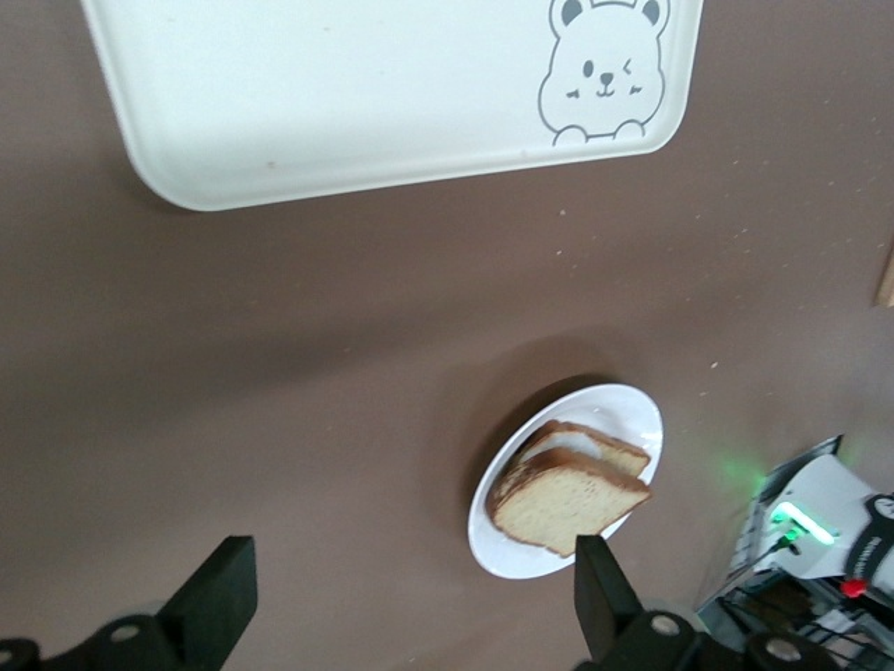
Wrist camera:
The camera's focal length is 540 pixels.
Measured left/right from the fingertips, the slice at (563, 495) sits 10.6 centimetres right.
The fingertips would draw level with the slice at (563, 495) after a forward move of 29.4 centimetres.
